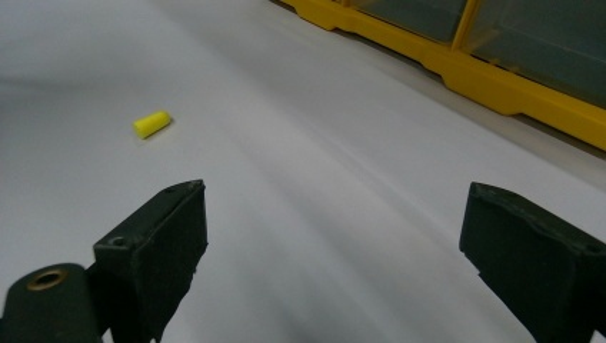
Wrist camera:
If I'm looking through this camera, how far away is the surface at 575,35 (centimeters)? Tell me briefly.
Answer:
From the lens, the surface at 575,35 is about 18.7 cm away.
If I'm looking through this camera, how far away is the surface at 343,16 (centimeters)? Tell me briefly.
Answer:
From the lens, the surface at 343,16 is about 30.1 cm away.
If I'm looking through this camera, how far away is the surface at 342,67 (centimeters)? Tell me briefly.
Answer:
From the lens, the surface at 342,67 is about 27.6 cm away.
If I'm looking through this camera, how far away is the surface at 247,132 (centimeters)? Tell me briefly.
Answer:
From the lens, the surface at 247,132 is about 21.9 cm away.
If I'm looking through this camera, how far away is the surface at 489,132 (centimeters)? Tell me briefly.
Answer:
From the lens, the surface at 489,132 is about 21.6 cm away.
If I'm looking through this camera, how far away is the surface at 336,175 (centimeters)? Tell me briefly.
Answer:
From the lens, the surface at 336,175 is about 19.2 cm away.
